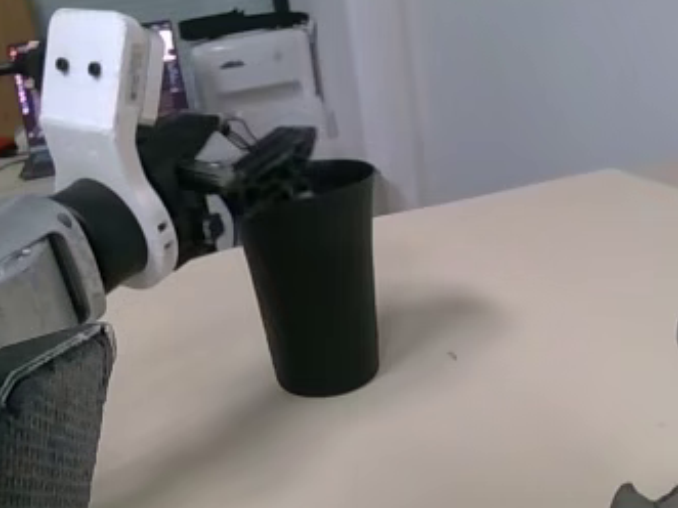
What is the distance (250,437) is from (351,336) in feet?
0.239

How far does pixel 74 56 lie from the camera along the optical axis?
32.3 centimetres

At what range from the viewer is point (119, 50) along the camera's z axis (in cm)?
31.4

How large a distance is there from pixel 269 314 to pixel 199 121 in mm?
107

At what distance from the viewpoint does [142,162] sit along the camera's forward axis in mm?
333

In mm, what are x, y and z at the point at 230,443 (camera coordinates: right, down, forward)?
(-53, 93, 389)

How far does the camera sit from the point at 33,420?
7.4 cm

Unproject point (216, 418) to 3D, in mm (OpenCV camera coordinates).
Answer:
(-64, 87, 416)

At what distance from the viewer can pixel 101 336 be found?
97 millimetres

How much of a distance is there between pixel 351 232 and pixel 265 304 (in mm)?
61

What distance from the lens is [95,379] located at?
0.299 feet

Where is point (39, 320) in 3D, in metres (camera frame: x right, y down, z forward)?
(-0.111, 0.025, 0.294)

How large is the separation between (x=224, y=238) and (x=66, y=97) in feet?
0.323

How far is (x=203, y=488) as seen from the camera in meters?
0.354

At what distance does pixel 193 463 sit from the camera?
0.376m

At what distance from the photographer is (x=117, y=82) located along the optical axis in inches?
12.37
